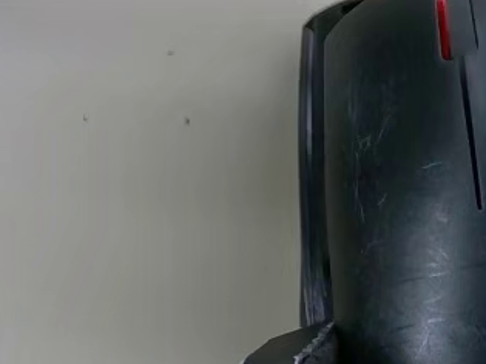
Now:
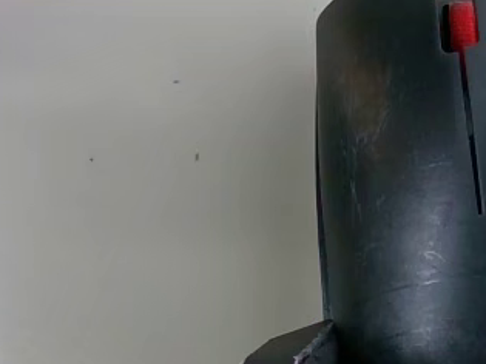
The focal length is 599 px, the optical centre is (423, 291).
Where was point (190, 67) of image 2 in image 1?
[187, 47]
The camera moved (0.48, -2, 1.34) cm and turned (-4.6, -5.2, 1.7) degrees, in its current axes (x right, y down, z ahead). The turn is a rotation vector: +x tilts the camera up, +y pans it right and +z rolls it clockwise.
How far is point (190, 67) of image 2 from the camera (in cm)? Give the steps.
Match in image 1: (187, 47)
Lens distortion: small
Without the rotation = (187, 47) rotated by (4.6, 5.2, -1.7) degrees = (233, 4)
Parallax in y = 4 - 67 = -63 px
Pixels from centre = 4 - 291 = -287 px
Depth = (focal length * move down - pixels from centre * move ahead) / parallax = (599 * (-2) - (-287) * 1.34) / (-63) = (-1198 - (-384.58)) / (-63) = -813.42 / (-63) = 12.9 cm
